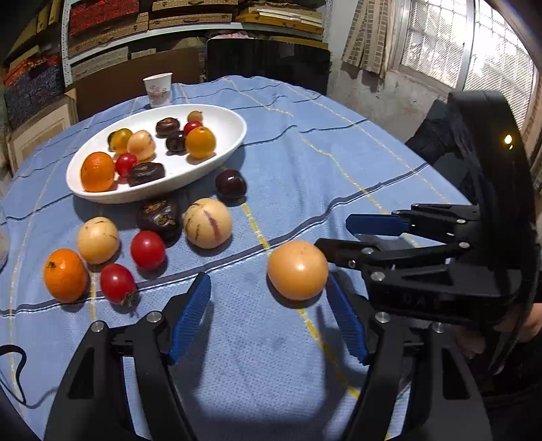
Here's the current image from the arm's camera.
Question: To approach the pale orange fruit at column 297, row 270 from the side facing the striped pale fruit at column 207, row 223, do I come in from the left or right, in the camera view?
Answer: left

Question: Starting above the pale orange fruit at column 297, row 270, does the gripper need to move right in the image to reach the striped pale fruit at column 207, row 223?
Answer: no

